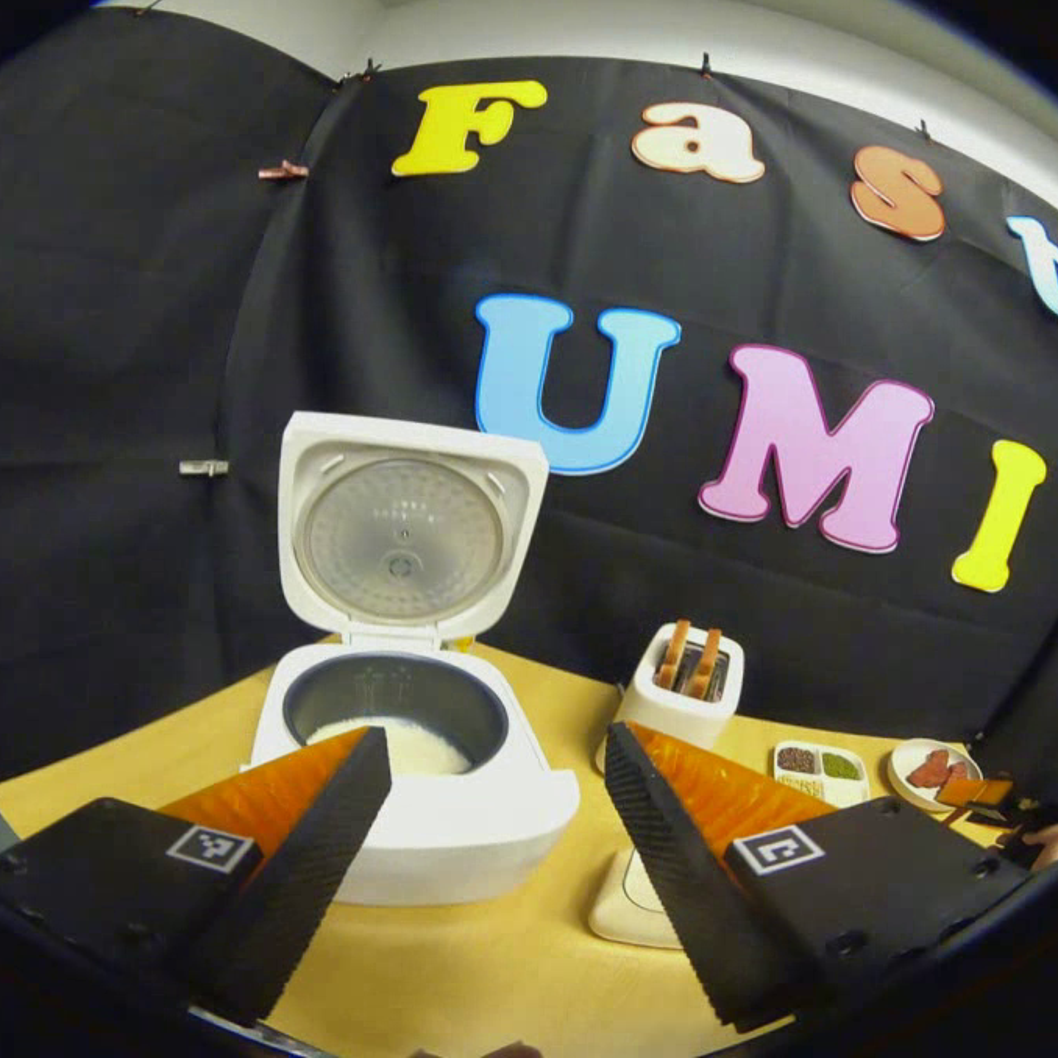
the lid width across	22.7 centimeters
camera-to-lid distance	43.0 centimeters
